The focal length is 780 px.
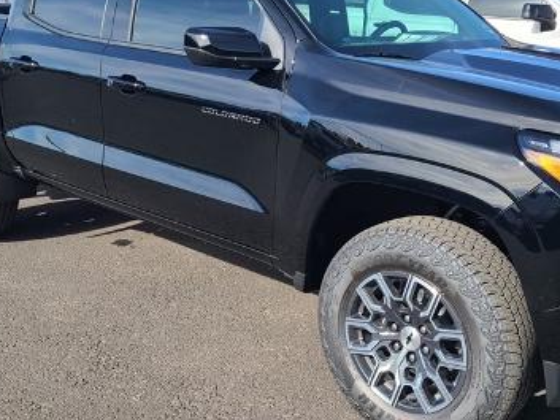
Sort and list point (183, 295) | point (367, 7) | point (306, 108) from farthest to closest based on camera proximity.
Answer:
1. point (183, 295)
2. point (367, 7)
3. point (306, 108)

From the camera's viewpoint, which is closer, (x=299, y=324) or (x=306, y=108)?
(x=306, y=108)

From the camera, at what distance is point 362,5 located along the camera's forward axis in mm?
3686

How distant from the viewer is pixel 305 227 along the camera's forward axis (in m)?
3.16

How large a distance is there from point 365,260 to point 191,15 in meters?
1.52

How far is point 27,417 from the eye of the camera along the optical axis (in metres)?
3.17

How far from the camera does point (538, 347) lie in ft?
8.47

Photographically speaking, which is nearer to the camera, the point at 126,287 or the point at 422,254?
the point at 422,254

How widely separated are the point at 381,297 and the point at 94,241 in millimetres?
2822

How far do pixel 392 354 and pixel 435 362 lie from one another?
0.62 ft

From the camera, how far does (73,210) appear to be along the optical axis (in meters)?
6.08

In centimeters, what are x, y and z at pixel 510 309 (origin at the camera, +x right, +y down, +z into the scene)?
(76, 33, 257)

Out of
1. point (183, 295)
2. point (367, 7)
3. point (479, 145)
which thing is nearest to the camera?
point (479, 145)

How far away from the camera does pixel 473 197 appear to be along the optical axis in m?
2.57

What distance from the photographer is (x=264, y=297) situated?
436 cm

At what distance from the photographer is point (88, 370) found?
3.54 meters

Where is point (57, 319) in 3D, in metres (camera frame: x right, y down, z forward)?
(-1.12, 0.56, 4.08)

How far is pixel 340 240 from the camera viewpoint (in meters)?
3.34

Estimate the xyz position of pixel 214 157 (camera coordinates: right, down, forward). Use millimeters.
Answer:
(-285, -232, 3494)

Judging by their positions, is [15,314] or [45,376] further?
[15,314]

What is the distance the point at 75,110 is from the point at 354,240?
6.24 ft

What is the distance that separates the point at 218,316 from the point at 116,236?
154 centimetres

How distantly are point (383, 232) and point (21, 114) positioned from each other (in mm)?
2557
